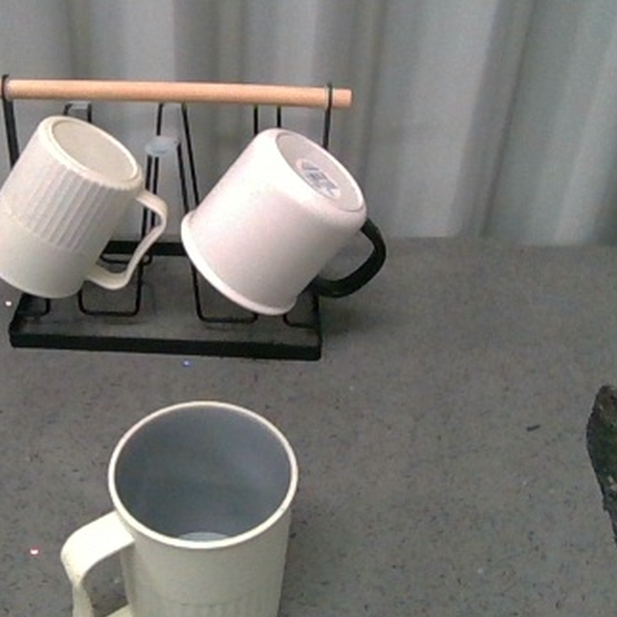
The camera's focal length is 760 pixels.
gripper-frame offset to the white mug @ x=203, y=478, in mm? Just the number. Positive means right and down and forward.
-6, 234, 200
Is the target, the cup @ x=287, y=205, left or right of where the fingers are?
right
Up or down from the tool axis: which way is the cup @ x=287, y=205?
down
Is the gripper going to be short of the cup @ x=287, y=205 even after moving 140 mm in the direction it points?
yes
